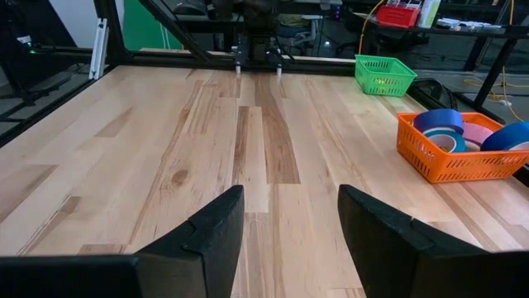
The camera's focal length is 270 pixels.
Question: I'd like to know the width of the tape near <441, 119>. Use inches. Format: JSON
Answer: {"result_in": 1.2}

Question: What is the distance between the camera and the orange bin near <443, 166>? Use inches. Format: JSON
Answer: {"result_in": 13.2}

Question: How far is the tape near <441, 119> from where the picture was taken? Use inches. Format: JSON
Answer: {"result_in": 14.4}

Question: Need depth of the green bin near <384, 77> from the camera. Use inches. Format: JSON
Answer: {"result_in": 23.7}

